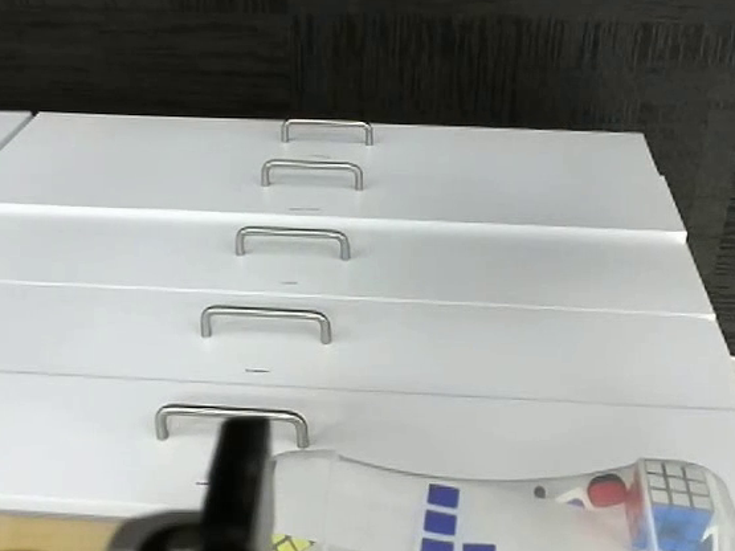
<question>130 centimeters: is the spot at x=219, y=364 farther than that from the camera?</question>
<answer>No.</answer>
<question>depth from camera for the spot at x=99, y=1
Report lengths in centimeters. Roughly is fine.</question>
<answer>About 136 centimeters.</answer>
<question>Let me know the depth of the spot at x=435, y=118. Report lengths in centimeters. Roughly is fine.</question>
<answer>About 140 centimeters.</answer>
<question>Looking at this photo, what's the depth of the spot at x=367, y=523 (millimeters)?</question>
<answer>About 443 millimeters.</answer>
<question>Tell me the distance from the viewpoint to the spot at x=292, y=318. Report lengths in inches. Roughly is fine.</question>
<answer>About 33 inches.</answer>
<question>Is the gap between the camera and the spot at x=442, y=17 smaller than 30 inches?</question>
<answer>No.</answer>
